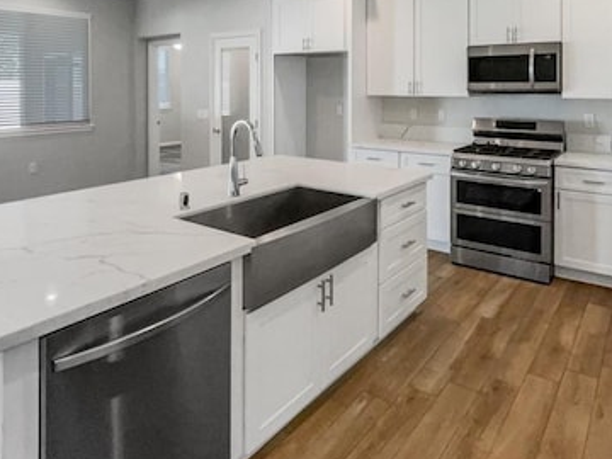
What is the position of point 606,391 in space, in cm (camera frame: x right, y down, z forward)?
(143, 76, 258)

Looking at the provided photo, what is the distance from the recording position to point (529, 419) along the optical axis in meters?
2.39

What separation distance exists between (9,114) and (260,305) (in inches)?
210

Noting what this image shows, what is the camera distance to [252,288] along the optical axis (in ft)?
6.21

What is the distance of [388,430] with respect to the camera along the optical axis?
231 cm

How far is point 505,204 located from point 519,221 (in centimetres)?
16

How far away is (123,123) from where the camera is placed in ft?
22.9

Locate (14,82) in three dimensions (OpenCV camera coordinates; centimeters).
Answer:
(-333, -170, 590)

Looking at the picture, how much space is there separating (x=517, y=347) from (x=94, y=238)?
7.62ft

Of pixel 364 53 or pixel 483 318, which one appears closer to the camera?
pixel 483 318

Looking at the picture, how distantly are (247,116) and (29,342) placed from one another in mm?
4778

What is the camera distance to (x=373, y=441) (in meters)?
2.25

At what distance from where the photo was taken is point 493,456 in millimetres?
2163

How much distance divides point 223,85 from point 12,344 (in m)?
5.16

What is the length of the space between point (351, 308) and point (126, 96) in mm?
5533

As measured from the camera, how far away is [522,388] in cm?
261

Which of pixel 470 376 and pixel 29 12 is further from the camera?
pixel 29 12

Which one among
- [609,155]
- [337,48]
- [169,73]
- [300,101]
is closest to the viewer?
[609,155]

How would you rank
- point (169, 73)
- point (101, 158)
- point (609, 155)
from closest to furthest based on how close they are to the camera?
point (609, 155) < point (101, 158) < point (169, 73)

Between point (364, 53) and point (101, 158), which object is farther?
point (101, 158)

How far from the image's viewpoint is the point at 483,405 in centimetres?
249

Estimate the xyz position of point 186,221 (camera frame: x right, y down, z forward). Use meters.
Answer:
(-0.48, -0.04, 2.13)

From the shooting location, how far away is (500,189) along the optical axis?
157 inches
